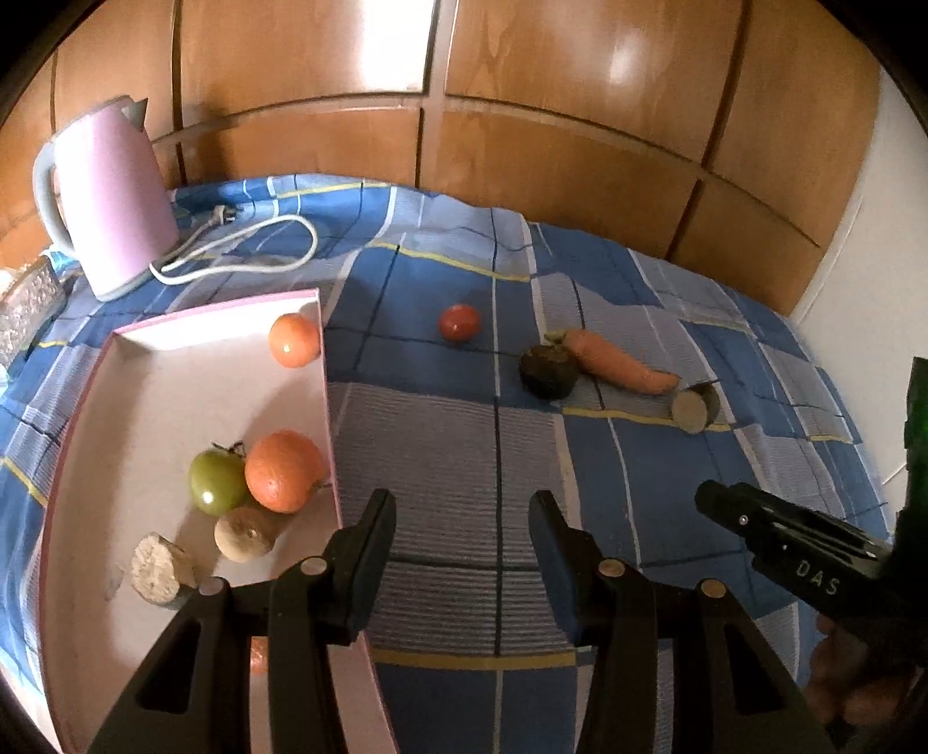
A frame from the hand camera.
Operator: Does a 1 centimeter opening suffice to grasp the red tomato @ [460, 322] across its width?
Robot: no
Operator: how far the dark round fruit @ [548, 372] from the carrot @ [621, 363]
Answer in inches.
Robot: around 2.5 inches
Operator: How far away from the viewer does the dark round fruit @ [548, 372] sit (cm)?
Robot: around 22.6 centimeters
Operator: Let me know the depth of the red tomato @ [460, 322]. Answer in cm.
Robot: around 24.9 centimeters
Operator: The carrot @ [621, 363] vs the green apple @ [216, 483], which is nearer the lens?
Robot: the green apple
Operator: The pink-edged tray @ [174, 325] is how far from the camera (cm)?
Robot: around 19.7 centimeters
